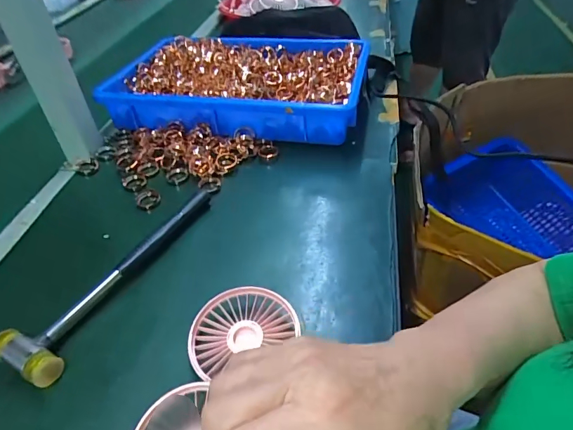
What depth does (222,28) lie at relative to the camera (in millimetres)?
916

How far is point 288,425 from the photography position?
16.5 cm

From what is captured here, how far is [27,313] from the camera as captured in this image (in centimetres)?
43.9

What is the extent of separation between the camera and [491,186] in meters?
0.878

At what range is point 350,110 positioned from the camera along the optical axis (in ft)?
1.642

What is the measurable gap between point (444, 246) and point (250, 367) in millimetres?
412

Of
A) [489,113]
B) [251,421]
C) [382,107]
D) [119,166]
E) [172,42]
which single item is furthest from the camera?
[489,113]

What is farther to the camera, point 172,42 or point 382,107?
point 172,42

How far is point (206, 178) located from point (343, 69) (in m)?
0.292

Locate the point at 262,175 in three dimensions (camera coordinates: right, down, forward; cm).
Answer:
(-3.0, -4.8, 50.9)

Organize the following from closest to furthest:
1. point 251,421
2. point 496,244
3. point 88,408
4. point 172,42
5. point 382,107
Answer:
point 251,421 → point 88,408 → point 496,244 → point 382,107 → point 172,42

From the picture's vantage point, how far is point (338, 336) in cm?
34.9

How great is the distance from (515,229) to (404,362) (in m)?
0.810

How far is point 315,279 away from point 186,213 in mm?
156

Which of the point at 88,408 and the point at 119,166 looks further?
the point at 119,166

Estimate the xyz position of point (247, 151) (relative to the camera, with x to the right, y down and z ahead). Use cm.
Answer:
(-5.0, -8.2, 53.8)

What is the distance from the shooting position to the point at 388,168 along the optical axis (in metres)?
0.511

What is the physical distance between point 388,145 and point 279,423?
44.3 cm

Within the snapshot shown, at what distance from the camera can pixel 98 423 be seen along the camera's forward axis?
0.307m

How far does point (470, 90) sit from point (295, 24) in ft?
1.107

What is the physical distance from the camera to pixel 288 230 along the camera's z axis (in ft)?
1.447

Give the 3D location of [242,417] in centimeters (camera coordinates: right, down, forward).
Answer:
(-1.8, 8.4, 17.2)

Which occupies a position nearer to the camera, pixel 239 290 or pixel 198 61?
pixel 239 290
